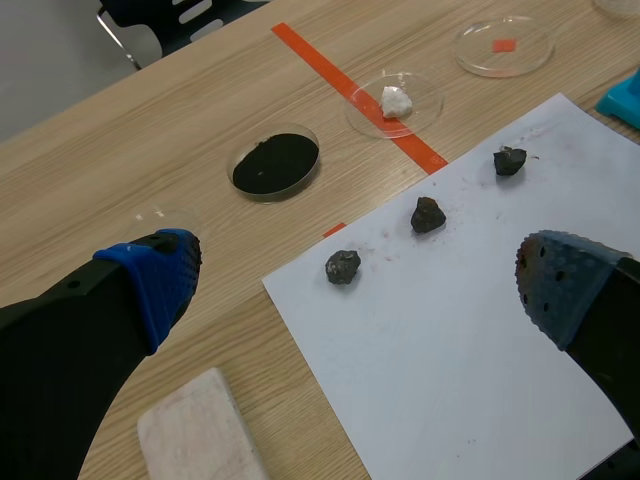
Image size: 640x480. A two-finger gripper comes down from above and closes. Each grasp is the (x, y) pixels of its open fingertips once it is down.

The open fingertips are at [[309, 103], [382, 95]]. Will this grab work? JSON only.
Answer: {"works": false, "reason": "finger_hits_object"}

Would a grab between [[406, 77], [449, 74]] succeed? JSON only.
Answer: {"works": false, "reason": "misses"}

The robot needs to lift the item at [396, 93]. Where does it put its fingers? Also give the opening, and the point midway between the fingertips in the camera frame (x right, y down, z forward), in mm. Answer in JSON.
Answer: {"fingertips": [[370, 108], [422, 102]], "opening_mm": 48, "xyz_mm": [69, -135, 373]}

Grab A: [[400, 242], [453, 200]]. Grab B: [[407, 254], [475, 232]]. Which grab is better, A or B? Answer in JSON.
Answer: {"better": "A", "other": "misses"}

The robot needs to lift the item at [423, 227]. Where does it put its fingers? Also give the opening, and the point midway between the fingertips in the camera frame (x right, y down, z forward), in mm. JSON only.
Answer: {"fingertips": [[398, 217], [458, 218]], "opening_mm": 44, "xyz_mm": [79, -22, 299]}

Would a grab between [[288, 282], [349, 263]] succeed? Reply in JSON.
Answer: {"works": false, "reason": "finger_hits_object"}

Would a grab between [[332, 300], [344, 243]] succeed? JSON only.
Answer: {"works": true}

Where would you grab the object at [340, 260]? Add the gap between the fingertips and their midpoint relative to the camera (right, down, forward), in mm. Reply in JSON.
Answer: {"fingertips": [[314, 281], [375, 260]], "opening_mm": 48, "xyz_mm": [16, 18, 290]}

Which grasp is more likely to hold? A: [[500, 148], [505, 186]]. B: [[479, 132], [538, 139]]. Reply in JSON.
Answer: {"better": "A", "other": "misses"}

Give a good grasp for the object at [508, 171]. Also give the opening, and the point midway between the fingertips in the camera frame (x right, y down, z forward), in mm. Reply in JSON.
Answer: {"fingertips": [[477, 161], [538, 171]], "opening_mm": 46, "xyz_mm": [145, -64, 309]}

